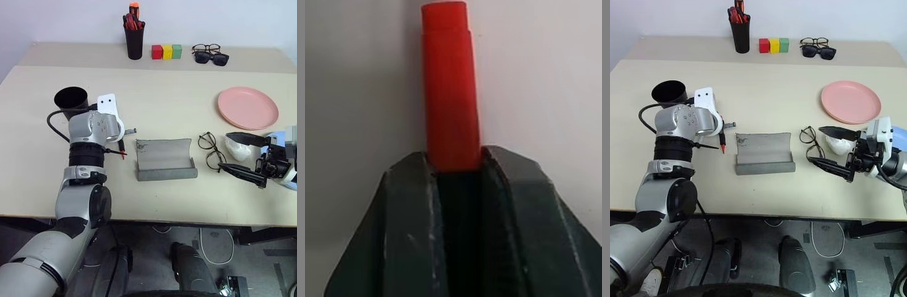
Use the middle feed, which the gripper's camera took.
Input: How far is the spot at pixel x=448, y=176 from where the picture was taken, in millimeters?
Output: 93 mm
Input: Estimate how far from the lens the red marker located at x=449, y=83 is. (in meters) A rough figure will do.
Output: 0.10 m
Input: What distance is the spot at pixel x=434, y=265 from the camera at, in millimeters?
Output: 64 mm
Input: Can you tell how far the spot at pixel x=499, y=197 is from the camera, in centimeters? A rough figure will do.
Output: 8 cm
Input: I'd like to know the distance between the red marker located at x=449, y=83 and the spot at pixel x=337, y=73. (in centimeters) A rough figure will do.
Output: 2 cm
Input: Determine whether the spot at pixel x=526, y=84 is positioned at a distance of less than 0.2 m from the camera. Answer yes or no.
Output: yes
